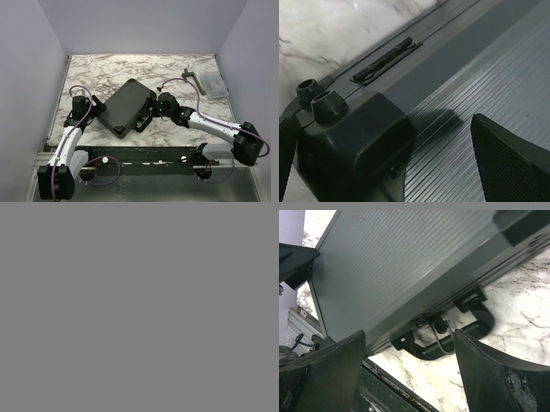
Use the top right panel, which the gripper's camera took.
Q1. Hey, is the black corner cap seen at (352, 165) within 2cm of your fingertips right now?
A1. No.

